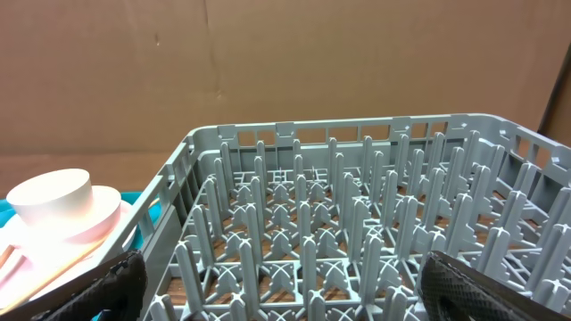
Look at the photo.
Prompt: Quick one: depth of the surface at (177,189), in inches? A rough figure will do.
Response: Seen from the camera, the surface at (177,189) lies at a depth of 14 inches.

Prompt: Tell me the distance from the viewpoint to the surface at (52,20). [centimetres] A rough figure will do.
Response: From the viewpoint of this photo, the surface at (52,20) is 52 centimetres away.

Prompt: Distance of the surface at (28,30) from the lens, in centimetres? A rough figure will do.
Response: From where the picture was taken, the surface at (28,30) is about 53 centimetres away.

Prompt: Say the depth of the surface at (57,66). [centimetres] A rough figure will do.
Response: The distance from the camera to the surface at (57,66) is 56 centimetres.

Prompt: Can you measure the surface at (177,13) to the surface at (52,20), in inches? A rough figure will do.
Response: Going straight from the surface at (177,13) to the surface at (52,20) covers 9 inches.

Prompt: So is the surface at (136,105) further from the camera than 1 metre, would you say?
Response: no

